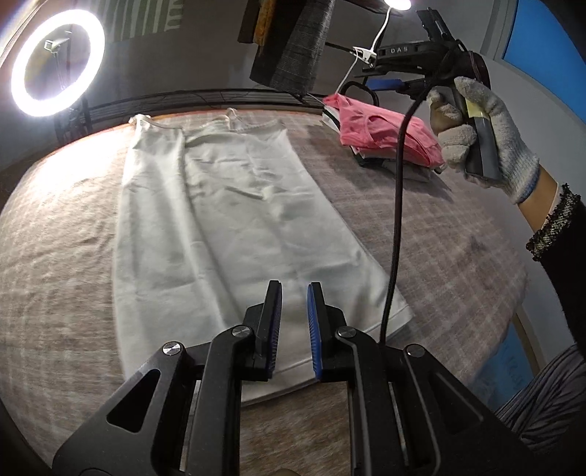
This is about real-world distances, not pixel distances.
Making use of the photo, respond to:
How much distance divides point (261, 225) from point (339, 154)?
0.246 metres

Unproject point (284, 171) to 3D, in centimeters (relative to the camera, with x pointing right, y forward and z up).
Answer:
(-1.4, 32.1, 8.8)

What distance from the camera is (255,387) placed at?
5.31 inches

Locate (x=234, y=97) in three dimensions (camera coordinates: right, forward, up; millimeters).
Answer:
(-265, 854, 596)

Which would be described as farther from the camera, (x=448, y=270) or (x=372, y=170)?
(x=372, y=170)

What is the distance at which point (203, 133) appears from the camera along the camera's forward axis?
364mm

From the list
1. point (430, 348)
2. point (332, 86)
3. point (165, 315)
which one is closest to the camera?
point (165, 315)

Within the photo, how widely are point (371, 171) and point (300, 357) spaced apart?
34.0 centimetres

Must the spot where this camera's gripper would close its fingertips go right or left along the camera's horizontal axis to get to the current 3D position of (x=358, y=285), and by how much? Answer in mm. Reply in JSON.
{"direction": "right", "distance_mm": 65}

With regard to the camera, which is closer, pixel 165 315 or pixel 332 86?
pixel 165 315

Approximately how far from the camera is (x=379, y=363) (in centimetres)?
6.3

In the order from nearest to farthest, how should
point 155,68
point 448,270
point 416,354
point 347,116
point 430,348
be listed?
1. point 416,354
2. point 430,348
3. point 448,270
4. point 347,116
5. point 155,68

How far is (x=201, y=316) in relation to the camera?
0.163 m

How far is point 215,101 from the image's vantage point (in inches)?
31.30

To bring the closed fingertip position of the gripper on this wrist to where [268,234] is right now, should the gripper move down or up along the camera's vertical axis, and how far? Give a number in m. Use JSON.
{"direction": "up", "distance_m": 0.032}

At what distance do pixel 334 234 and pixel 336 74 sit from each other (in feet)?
5.546

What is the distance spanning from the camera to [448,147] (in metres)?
0.182

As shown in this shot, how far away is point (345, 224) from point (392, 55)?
8.19 inches

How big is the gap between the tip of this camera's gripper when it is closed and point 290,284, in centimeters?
7.2

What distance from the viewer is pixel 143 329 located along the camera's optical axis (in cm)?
14.2

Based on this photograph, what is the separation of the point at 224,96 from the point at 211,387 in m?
1.071

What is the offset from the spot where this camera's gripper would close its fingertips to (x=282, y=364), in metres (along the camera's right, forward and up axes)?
(-0.009, 0.021, -0.068)

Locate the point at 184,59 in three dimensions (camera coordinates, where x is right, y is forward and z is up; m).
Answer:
(-0.669, 0.956, 1.056)

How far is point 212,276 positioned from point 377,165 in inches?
14.18

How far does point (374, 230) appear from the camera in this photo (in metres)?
0.278

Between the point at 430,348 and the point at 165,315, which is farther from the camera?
the point at 430,348

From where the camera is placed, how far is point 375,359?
6.5 cm
